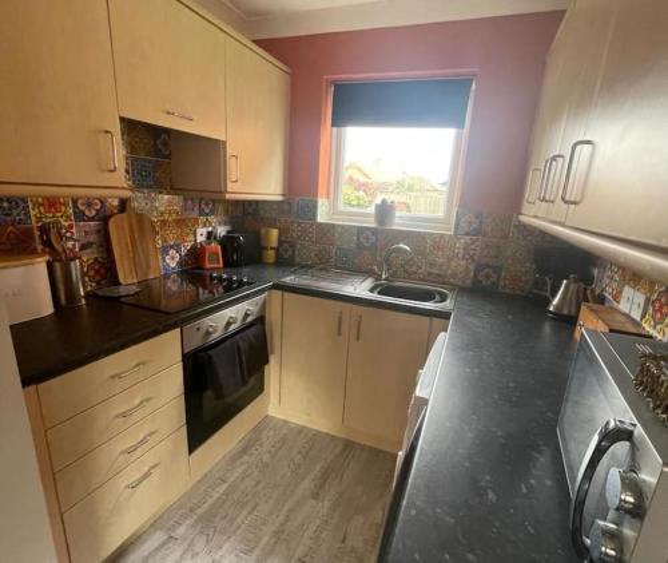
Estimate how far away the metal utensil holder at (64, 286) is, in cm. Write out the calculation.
Endpoints: (67, 259), (67, 307)
Physical size: about 18.3 cm
Size in pixels = 307 - 259 = 48 px
Focal length: about 350 px
Depth = focal length * physical size / size in pixels = 350 * 18.3 / 48 = 133.4 cm
